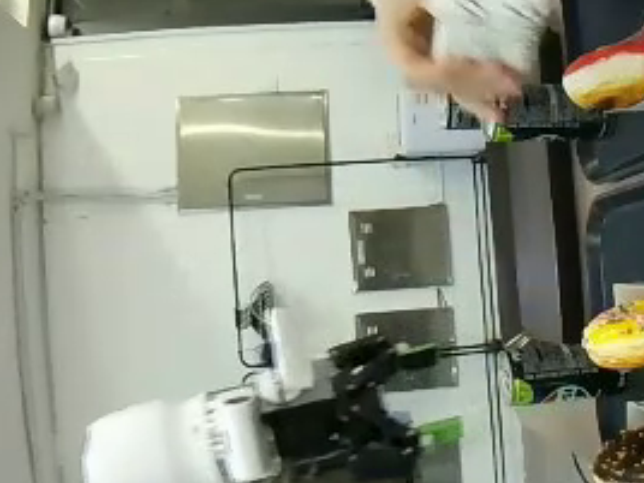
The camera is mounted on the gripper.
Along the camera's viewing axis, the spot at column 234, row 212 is 3.67 metres out.
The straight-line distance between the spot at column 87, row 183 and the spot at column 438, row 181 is 1.50 metres.
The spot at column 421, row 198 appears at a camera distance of 3.65 metres.
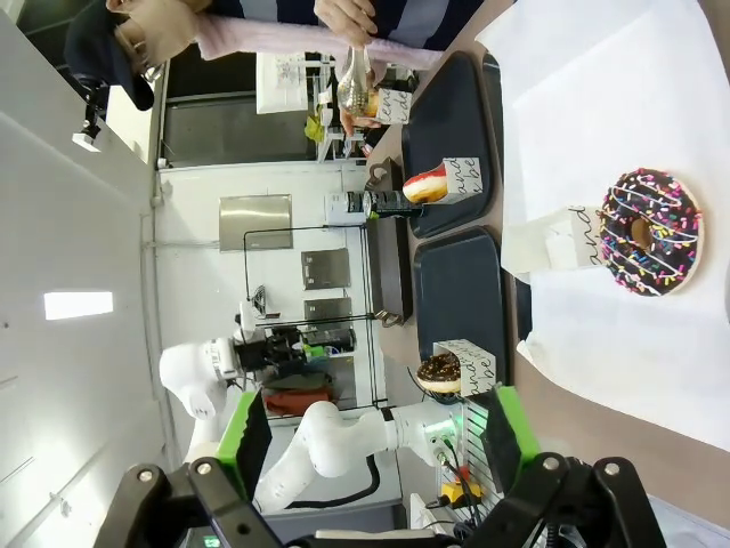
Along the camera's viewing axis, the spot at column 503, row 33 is 0.40 metres out.
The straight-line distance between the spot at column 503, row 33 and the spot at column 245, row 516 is 0.51 metres.
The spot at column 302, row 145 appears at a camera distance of 3.66 metres.
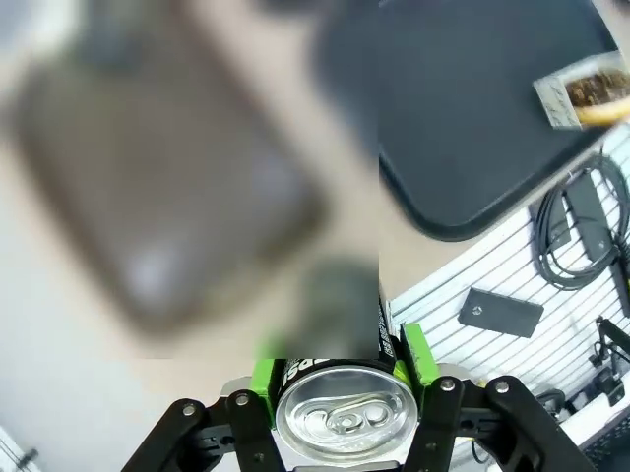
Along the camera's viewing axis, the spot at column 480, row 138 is 0.32 metres out.
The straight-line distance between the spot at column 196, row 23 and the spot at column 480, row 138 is 0.32 metres.
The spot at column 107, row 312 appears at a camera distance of 0.41 metres.
